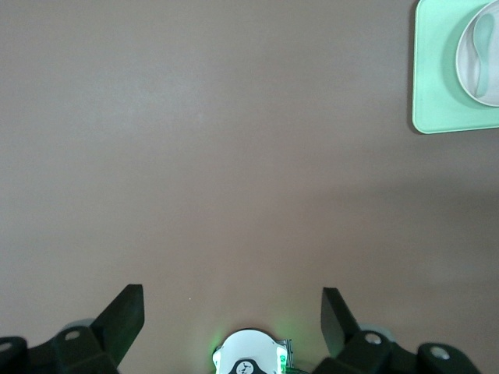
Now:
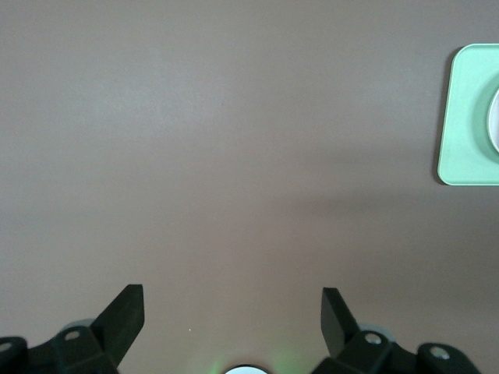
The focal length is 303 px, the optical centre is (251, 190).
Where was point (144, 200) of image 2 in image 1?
[134, 178]
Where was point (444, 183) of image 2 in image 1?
[420, 132]
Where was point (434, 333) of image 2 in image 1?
[427, 283]
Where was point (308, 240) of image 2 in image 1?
[294, 201]
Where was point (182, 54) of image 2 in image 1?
[155, 33]
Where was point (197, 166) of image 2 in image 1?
[180, 139]
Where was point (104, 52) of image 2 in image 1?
[80, 38]
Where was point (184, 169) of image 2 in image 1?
[168, 144]
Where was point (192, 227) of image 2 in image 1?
[182, 199]
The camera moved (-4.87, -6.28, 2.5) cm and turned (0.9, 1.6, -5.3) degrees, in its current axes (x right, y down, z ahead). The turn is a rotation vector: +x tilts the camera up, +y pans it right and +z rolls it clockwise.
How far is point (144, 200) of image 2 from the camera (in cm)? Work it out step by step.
Same point in image 1: (134, 178)
Lens distortion: small
Corrected for the turn = (134, 178) rotated by (-0.9, -1.6, 5.3) degrees = (126, 171)
Disparity in y = 171 - 200 = -29 px
Pixels from centre = 171 - 190 = -19 px
Depth = (focal length * move down - pixels from centre * move ahead) / disparity = (303 * (-6.28) - (-19) * 2.5) / (-29) = (-1902.84 - (-47.5)) / (-29) = -1855.34 / (-29) = 64.0 cm
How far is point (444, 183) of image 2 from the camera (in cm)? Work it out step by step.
Same point in image 1: (420, 132)
Lens distortion: small
Corrected for the turn = (420, 132) rotated by (-0.9, -1.6, 5.3) degrees = (413, 153)
Disparity in x = 413 - 444 = -31 px
Pixels from centre = 413 - 251 = 162 px
Depth = (focal length * move right - pixels from centre * move ahead) / disparity = (303 * (-4.87) - 162 * 2.5) / (-31) = (-1475.61 - 405) / (-31) = -1880.61 / (-31) = 60.7 cm
